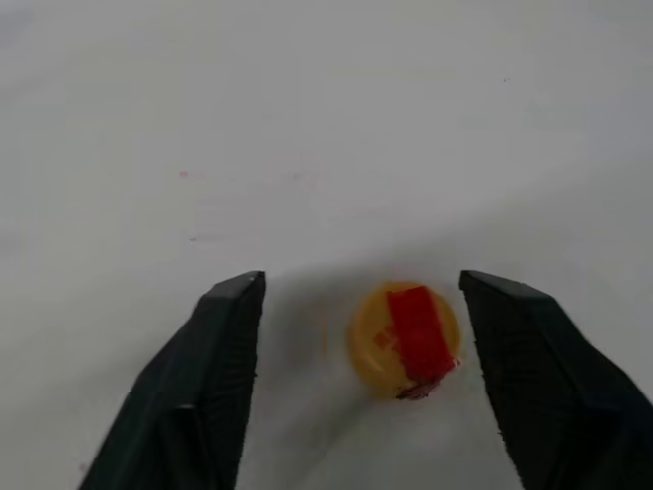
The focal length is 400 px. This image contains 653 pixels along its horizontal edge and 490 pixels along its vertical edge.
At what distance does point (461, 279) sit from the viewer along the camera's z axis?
0.098 m

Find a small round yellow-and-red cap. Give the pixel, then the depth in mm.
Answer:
[404,340], 91 mm

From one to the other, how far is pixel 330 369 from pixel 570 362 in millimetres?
54

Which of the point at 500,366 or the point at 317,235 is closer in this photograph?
the point at 500,366

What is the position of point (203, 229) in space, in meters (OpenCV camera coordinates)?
(-0.036, -0.005, 0.122)

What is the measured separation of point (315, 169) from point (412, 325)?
0.210ft

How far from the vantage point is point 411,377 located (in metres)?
0.088

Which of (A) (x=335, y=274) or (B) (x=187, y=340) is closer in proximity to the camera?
(B) (x=187, y=340)

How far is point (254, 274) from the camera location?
0.288ft

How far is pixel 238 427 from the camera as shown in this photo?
0.072 meters

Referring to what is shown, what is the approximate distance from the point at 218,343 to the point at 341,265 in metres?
0.054

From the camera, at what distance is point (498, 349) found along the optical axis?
8.1 cm

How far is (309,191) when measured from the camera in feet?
0.426

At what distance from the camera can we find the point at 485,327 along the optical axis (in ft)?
0.280

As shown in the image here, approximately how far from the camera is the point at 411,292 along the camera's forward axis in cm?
9.6

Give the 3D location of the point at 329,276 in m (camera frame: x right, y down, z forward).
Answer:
(0.002, 0.009, 0.114)

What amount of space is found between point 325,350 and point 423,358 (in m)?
0.026

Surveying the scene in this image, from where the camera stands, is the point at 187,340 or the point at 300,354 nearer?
the point at 187,340
